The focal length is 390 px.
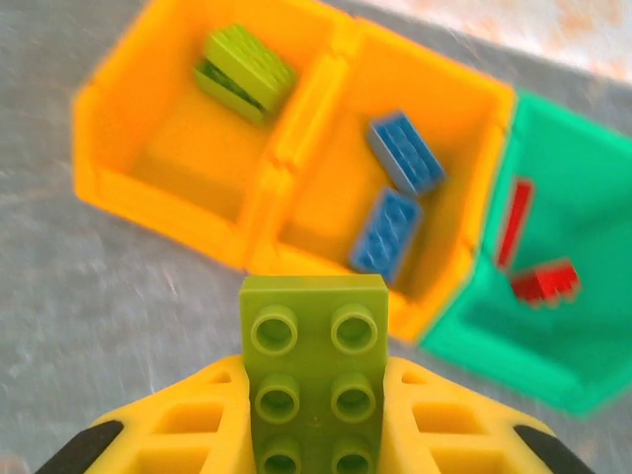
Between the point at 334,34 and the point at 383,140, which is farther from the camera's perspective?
the point at 383,140

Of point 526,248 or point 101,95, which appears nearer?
point 101,95

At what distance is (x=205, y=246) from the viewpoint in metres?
0.249

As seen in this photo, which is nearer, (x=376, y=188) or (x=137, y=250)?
(x=137, y=250)

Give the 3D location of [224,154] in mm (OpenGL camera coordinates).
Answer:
(-67, 65, -302)

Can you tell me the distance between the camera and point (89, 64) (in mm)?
313

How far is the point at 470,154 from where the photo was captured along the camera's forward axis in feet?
0.877

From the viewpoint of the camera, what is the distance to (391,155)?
0.292 m

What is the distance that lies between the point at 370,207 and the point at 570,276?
0.151 metres

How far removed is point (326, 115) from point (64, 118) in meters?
0.208

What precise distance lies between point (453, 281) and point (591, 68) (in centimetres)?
32.5

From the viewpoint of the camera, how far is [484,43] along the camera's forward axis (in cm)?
37.7

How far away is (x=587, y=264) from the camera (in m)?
0.288

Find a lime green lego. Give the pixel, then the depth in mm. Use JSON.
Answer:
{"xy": [314, 365], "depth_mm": 80}

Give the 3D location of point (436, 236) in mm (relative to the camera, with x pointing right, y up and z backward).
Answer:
(86, 1, -265)

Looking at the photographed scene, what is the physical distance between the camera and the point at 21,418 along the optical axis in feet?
0.779

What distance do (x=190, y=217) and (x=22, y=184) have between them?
141 mm

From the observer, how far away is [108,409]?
245mm
